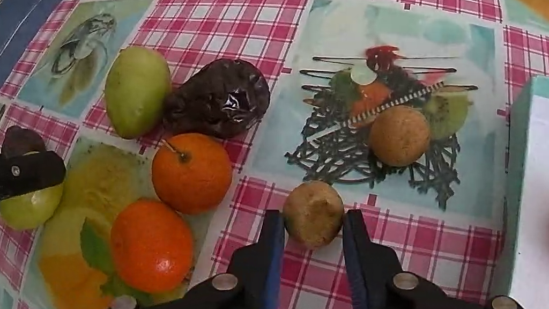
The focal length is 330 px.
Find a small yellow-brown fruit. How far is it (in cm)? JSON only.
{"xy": [398, 140], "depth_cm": 13.1}
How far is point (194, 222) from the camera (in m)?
0.14
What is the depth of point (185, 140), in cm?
13.3
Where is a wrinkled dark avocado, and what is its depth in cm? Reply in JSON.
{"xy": [223, 99], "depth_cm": 13.9}
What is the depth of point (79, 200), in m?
0.15
